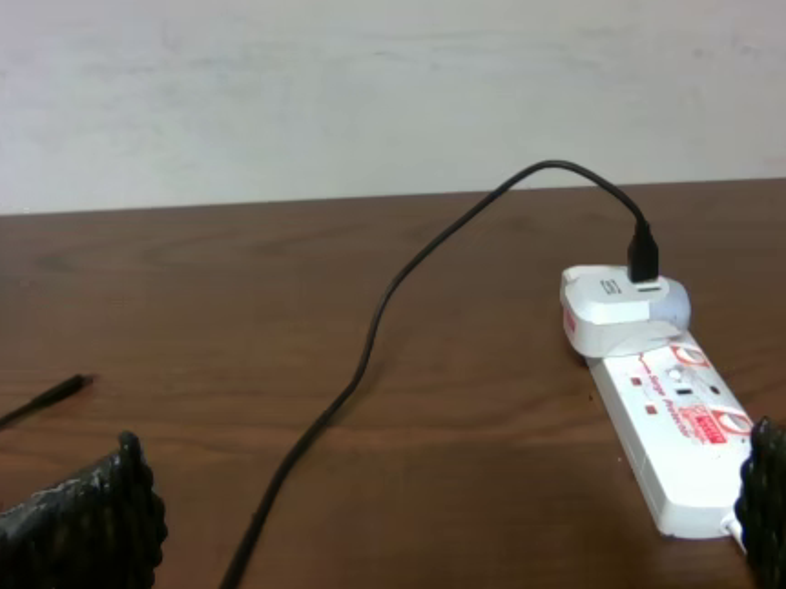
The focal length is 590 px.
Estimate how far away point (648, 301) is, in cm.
33.4
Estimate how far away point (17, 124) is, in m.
0.565
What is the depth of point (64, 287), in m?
0.491
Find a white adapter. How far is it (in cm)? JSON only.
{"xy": [681, 420], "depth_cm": 29.6}
